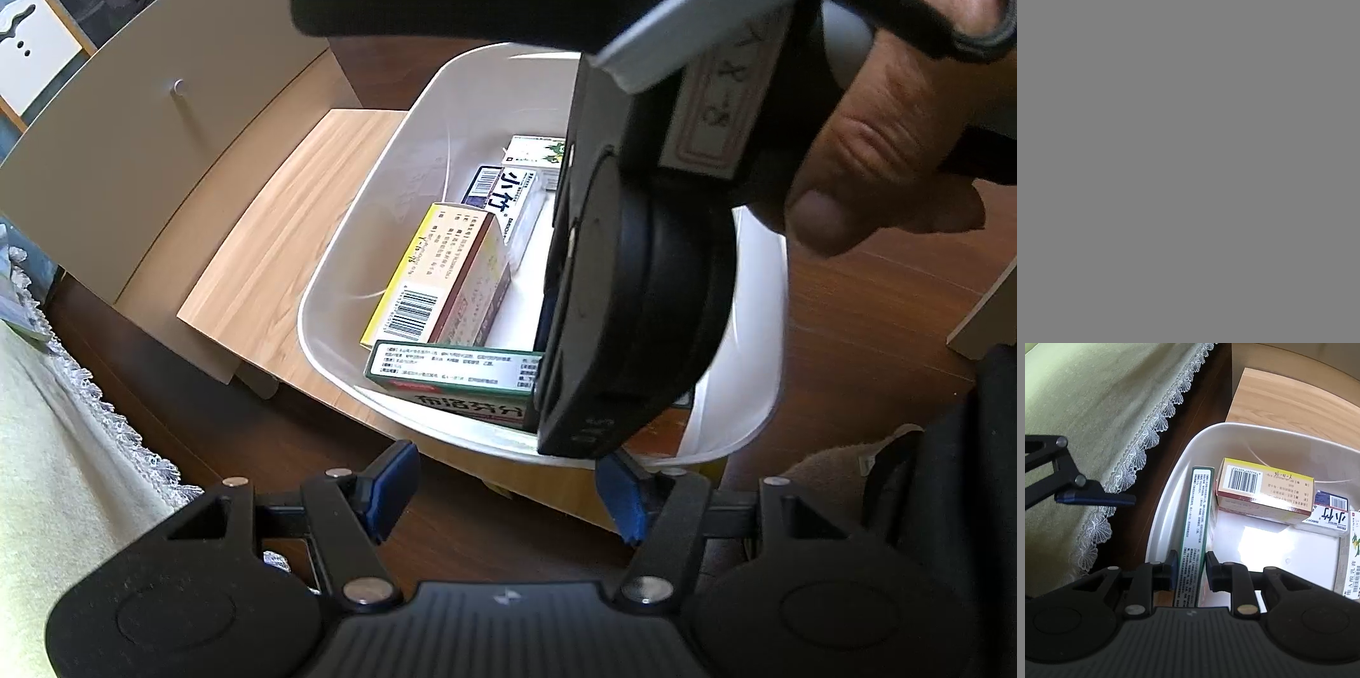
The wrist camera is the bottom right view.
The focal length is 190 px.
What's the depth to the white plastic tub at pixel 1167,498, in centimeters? 16.8
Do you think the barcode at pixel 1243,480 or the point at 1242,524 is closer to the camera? barcode at pixel 1243,480
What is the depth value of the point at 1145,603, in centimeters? 6.1
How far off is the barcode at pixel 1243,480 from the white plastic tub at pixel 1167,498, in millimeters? 82
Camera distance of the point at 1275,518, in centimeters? 21.8
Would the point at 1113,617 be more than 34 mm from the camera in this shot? Yes
